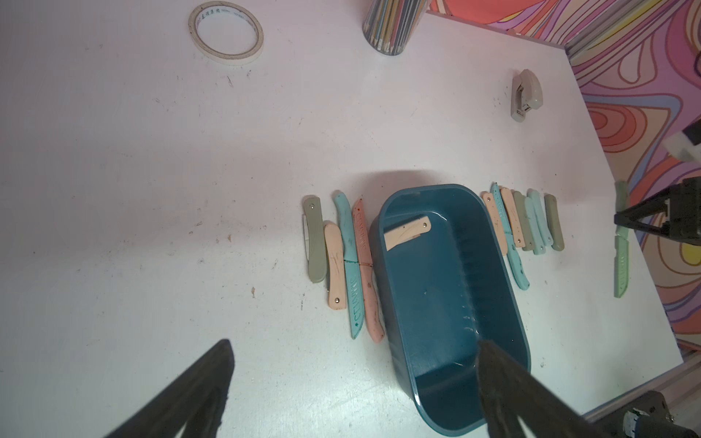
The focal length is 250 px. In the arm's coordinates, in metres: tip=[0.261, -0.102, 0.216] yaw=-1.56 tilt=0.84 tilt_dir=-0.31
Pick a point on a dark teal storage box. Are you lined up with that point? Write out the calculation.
Dark teal storage box: pixel (447, 288)
Going straight down, the gripper lands at: (291, 319)
Error right in the image: about 0.210 m
Error up in the image: about 0.033 m
Image right, in the arm's axes = (cos(yaw), sin(yaw)) = (cos(-1.56), sin(-1.56)) = (0.011, -1.000)
Image up, in the arm's axes = (-sin(yaw), cos(yaw)) = (1.000, 0.011)
Move = error right * image right + error up * image up = 0.210 * (0.011, -1.000) + 0.033 * (1.000, 0.011) = (0.035, -0.210) m
Goal = tip + move = (0.261, -0.102) + (0.035, -0.210) = (0.296, -0.312) m
Length of the move = sqrt(0.035^2 + (-0.210)^2) = 0.213 m
Lined up (within 0.02 m)? 0.213 >= 0.02, so no
